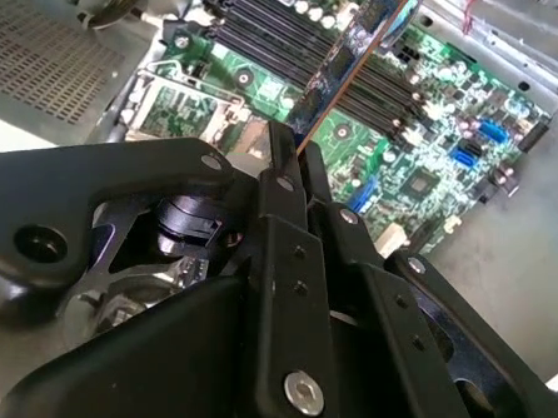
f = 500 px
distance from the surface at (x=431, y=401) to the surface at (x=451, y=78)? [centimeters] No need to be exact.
Approx. 28cm.
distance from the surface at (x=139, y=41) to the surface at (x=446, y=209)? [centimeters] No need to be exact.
Approx. 24cm.
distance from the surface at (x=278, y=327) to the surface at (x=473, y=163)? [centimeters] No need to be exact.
Approx. 30cm.
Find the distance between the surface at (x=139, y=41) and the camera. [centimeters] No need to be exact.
Approx. 29cm.
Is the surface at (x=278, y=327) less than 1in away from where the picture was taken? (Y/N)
N.
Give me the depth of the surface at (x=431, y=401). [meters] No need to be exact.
Approx. 0.07m.
